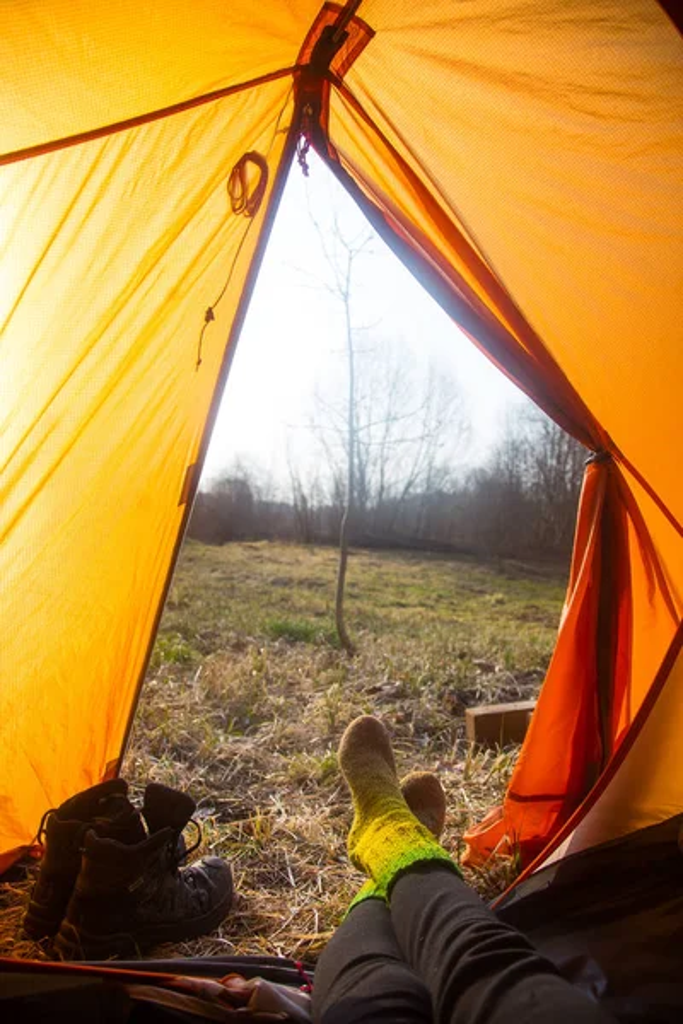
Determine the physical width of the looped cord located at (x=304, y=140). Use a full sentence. For the looped cord located at (x=304, y=140), the width is 19mm.
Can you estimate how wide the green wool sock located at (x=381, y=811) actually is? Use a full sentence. The green wool sock located at (x=381, y=811) is roughly 83mm across.
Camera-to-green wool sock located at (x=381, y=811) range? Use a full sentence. The z-distance from the camera to the green wool sock located at (x=381, y=811) is 1082mm.
